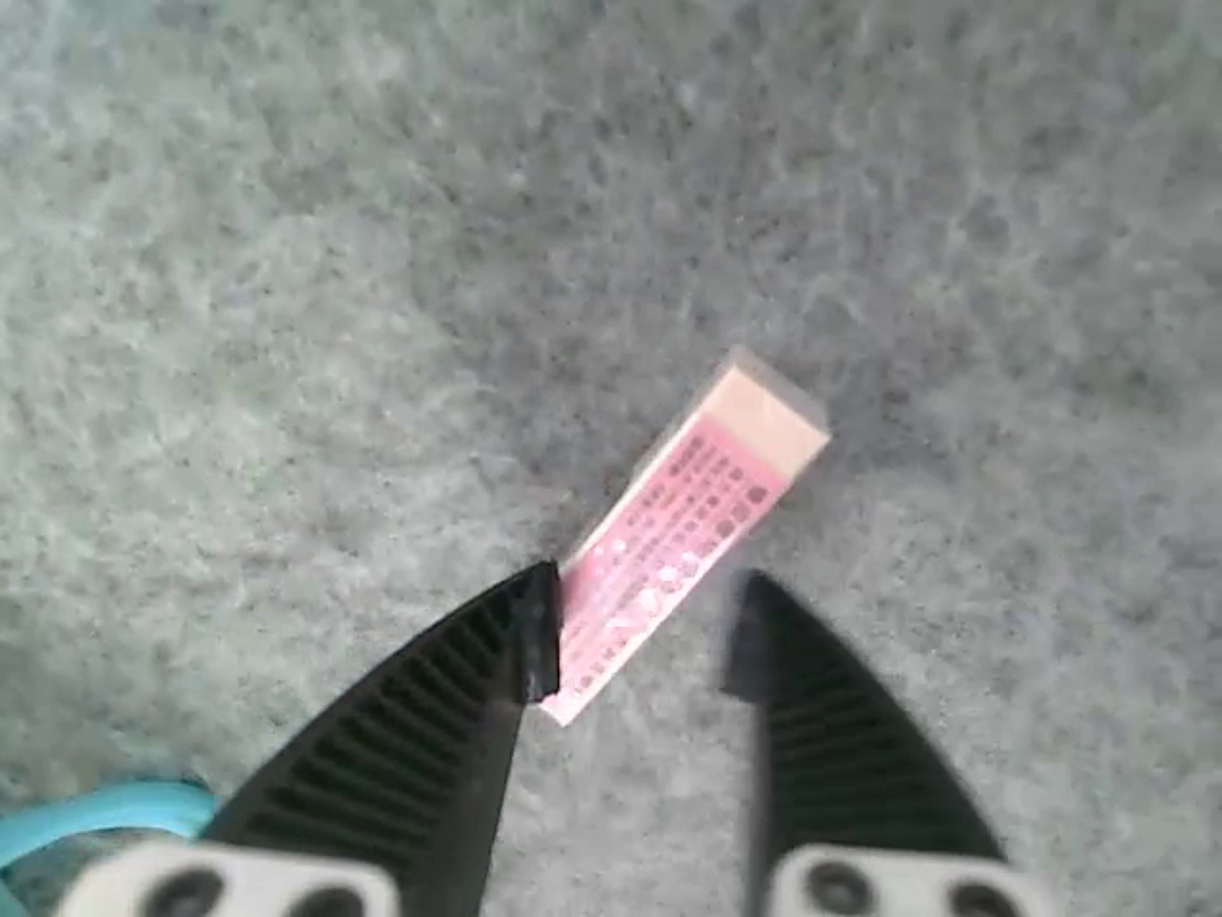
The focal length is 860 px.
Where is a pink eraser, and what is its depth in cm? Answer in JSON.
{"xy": [697, 505], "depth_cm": 12.7}
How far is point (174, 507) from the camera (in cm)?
13.5
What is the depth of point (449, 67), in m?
0.109
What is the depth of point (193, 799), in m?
0.158
